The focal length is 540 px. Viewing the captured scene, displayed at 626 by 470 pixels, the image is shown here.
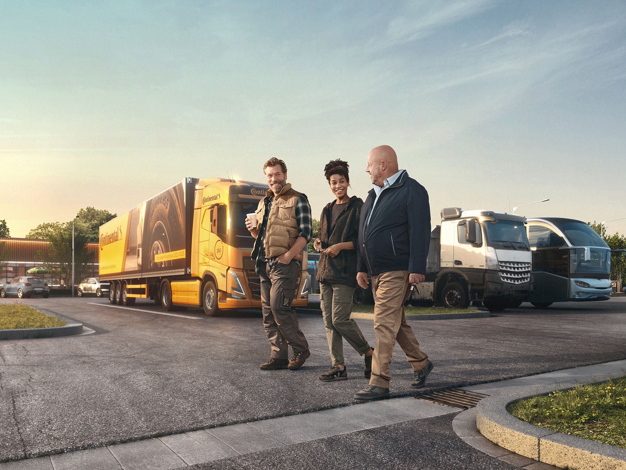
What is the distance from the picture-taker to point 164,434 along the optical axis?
347 centimetres

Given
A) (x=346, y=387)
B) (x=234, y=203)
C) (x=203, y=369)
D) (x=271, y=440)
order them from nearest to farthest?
(x=271, y=440), (x=346, y=387), (x=203, y=369), (x=234, y=203)

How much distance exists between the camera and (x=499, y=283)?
15808 millimetres

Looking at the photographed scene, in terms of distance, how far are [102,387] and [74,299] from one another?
27269 millimetres

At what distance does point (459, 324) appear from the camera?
1156cm

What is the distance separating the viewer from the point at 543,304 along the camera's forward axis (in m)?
19.9

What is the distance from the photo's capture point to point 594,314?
1563cm

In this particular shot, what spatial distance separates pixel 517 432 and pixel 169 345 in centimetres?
584

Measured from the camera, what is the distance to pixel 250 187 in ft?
44.4

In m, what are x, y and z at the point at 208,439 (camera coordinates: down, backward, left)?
(1.27, -3.36, 0.64)

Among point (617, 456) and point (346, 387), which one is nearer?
point (617, 456)

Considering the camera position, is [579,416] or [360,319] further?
[360,319]

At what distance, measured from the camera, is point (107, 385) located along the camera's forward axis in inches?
196

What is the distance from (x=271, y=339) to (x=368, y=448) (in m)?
2.69

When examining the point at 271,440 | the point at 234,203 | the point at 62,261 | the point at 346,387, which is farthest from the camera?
the point at 62,261

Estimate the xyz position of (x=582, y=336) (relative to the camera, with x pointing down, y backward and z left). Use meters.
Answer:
(1.71, -9.14, -4.56)

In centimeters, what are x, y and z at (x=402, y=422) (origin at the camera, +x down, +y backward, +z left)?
(129, -372, -62)

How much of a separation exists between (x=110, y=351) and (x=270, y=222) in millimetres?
3449

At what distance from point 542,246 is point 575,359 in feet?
41.6

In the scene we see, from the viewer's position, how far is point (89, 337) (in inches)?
360

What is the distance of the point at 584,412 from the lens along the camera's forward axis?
135 inches

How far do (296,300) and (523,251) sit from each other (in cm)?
771

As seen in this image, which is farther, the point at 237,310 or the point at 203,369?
the point at 237,310
